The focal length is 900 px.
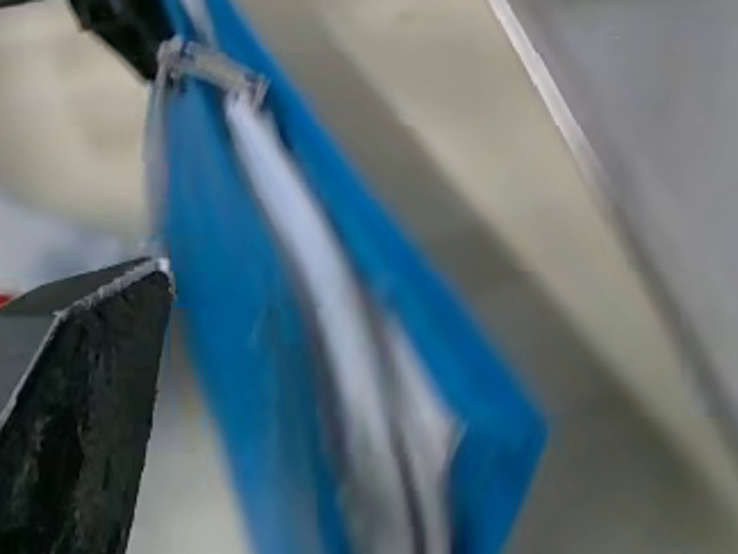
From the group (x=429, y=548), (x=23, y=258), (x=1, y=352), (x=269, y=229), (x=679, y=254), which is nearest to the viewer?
(x=1, y=352)

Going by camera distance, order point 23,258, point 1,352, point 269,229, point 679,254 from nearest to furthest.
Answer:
1. point 1,352
2. point 269,229
3. point 23,258
4. point 679,254

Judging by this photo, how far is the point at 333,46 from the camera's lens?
311mm

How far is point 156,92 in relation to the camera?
0.654 feet

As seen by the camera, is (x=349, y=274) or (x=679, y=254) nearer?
(x=349, y=274)

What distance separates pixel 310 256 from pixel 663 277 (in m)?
0.129

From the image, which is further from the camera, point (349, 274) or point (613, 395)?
point (613, 395)

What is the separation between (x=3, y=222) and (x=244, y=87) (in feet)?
0.218

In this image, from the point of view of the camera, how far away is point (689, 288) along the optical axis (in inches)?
8.94

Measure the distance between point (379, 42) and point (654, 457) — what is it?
0.181 m

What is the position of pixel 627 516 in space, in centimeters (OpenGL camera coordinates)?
(5.2, -4.8, -18.3)

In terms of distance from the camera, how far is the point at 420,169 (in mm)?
262

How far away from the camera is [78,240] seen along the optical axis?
7.58 inches

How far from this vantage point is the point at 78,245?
191 mm

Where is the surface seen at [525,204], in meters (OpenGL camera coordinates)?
(0.043, 0.021, -0.251)

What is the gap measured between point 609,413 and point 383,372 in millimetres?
103

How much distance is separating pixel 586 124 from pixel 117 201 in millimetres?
140

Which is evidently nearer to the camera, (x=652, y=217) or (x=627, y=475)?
(x=627, y=475)

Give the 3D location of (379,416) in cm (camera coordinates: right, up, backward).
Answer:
(0.1, -1.7, -11.1)

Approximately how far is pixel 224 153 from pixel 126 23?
0.315 feet

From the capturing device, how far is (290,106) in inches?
6.29

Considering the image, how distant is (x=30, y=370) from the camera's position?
68mm

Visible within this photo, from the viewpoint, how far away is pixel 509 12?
0.300 meters
